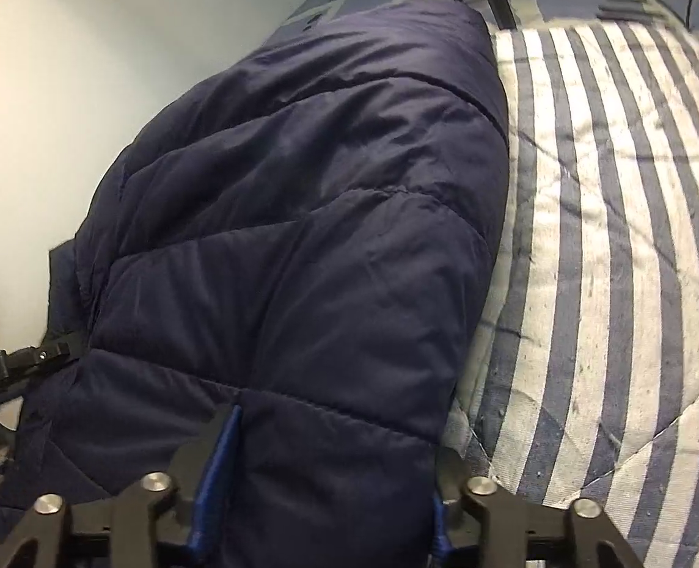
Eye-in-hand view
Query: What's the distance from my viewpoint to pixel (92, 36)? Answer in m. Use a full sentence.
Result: The distance from the camera to pixel (92, 36) is 0.297 meters.
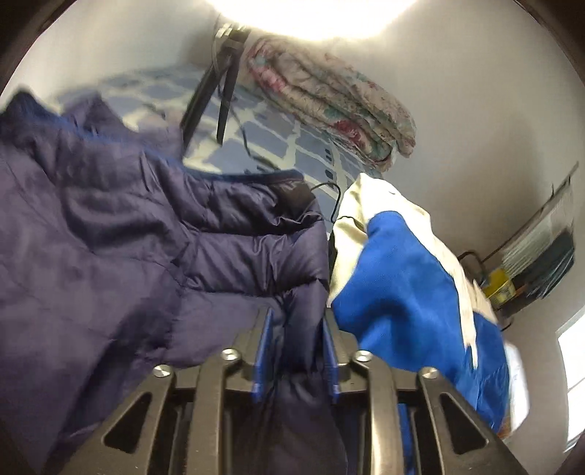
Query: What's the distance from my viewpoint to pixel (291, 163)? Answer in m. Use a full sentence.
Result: The distance from the camera to pixel (291, 163) is 0.416 meters.
